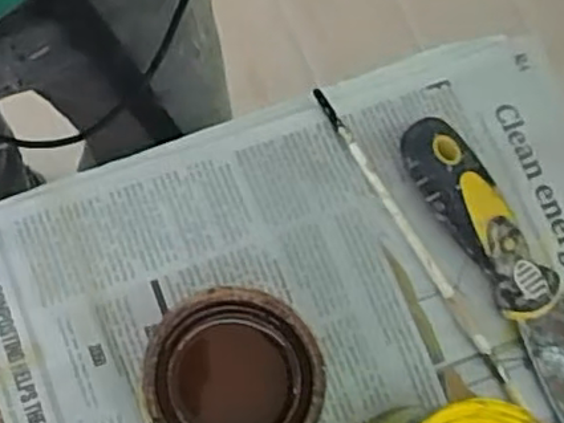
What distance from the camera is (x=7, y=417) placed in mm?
357

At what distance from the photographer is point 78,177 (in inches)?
15.75

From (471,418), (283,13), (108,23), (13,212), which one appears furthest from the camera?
(283,13)

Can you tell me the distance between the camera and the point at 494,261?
1.330ft

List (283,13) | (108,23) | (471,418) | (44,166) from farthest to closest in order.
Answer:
(283,13) > (44,166) > (108,23) > (471,418)

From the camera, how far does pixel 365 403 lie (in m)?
0.389

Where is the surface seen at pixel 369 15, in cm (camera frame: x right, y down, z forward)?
(15.1, -34.6, 146.3)

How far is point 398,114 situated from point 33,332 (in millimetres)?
220

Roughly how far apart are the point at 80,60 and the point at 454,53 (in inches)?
9.52

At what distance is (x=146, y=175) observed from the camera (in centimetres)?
40.4

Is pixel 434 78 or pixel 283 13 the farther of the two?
pixel 283 13

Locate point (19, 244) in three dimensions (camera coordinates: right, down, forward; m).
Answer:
(-0.127, 0.016, 0.377)

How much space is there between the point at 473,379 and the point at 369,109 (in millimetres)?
149

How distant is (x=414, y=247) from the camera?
1.360 feet

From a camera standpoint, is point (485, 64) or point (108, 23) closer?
point (485, 64)

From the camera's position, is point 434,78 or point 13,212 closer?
point 13,212

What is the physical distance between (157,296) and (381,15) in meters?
1.168

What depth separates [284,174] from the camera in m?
0.418

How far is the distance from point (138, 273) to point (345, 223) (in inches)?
4.25

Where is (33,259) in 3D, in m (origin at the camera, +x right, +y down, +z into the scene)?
(-0.120, 0.023, 0.376)

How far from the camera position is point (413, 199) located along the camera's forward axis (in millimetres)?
421

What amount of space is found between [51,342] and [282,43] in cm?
110.0

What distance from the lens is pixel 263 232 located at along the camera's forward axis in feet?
1.324
